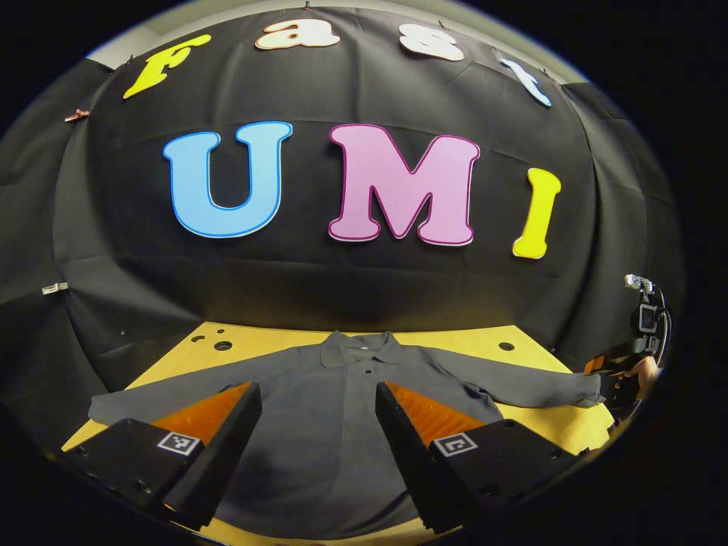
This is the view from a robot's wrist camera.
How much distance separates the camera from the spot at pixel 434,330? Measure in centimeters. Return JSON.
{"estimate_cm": 73.4}

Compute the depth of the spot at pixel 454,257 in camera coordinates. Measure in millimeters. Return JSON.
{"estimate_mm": 610}

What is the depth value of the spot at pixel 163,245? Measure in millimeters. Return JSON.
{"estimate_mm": 500}

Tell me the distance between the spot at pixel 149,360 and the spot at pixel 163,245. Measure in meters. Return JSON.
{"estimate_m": 0.446}

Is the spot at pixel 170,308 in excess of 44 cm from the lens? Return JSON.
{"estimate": true}

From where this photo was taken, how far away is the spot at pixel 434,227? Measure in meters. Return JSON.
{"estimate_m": 0.566}

